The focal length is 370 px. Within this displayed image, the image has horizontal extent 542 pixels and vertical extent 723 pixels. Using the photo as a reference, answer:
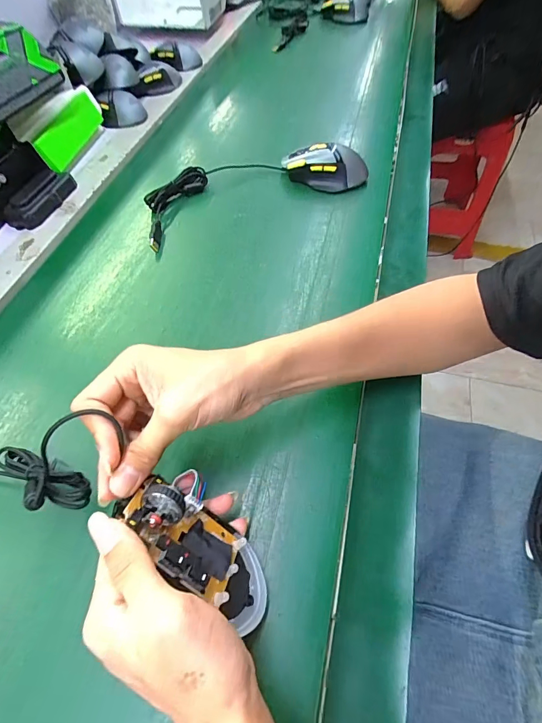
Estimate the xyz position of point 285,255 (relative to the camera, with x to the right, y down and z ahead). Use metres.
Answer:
(0.017, -0.129, 0.446)

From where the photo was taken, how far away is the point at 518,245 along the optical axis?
5.197 feet

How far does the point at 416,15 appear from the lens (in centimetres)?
100.5

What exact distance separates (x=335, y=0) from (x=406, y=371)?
1113 mm

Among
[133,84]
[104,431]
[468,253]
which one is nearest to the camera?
[104,431]

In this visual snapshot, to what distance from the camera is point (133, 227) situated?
479 mm

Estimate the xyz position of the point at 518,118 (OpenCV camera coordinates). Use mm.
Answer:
(742, -728, 1103)

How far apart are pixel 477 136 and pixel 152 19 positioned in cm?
95.5

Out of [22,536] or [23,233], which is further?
[23,233]

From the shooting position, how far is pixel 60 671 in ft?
0.78

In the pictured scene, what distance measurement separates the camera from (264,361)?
0.25m

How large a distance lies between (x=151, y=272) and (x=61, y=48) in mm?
428

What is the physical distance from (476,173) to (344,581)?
1759 millimetres

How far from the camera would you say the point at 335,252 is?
0.45m

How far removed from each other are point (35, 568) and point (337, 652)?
0.22 metres

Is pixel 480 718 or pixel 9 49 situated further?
pixel 9 49

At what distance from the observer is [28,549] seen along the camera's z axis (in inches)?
10.88

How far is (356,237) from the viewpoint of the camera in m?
0.47

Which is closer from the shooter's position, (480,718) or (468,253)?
(480,718)

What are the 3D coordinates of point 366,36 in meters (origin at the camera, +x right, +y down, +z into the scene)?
(0.241, -0.822, 0.934)

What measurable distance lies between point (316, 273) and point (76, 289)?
10.92 inches

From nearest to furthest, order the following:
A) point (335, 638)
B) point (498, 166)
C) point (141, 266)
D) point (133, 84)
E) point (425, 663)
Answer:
point (335, 638) → point (425, 663) → point (141, 266) → point (133, 84) → point (498, 166)

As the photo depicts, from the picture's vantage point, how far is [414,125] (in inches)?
23.33
